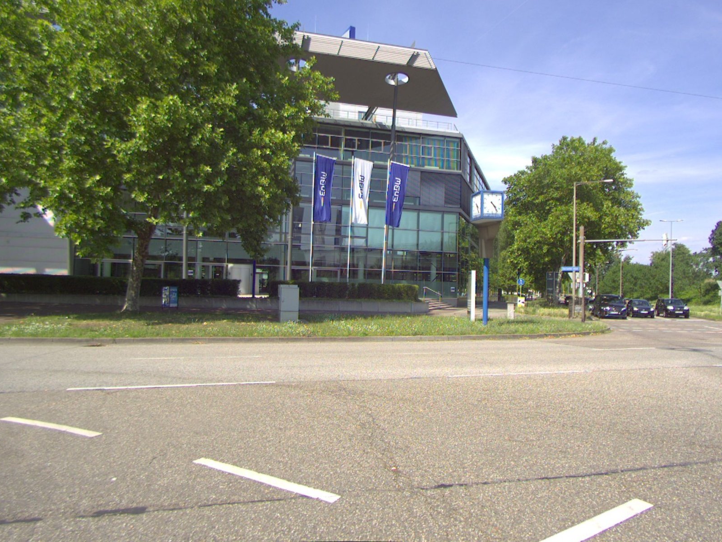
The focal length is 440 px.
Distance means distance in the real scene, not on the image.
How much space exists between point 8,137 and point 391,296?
21213mm

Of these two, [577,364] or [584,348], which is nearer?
[577,364]

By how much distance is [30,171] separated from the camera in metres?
14.0

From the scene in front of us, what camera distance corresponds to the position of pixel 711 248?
78.6 metres

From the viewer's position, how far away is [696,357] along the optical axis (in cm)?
904

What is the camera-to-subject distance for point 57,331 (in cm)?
1188

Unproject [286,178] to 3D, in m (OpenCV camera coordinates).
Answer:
(-3.19, -3.79, 18.88)

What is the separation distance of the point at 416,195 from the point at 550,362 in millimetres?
36391

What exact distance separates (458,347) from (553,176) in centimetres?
3156

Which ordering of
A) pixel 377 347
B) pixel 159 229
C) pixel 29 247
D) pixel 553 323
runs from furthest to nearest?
pixel 159 229
pixel 29 247
pixel 553 323
pixel 377 347

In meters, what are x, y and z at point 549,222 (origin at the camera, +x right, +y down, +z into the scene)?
(16.18, -3.96, 38.39)

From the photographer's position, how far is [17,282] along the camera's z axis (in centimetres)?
2451

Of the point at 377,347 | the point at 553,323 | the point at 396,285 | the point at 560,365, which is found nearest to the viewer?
the point at 560,365

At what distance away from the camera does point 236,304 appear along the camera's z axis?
26.9m

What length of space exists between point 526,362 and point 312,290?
22.0 metres

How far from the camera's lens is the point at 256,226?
67.9 feet

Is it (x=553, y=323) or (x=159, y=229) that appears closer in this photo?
(x=553, y=323)

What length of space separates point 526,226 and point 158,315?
108 feet

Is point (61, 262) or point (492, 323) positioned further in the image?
point (61, 262)

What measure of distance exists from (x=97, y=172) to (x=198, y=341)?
7670mm

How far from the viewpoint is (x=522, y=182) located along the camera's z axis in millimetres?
43220

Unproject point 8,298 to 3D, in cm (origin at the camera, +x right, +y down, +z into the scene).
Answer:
(-1872, 140, 2328)

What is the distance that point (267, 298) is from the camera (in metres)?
27.4
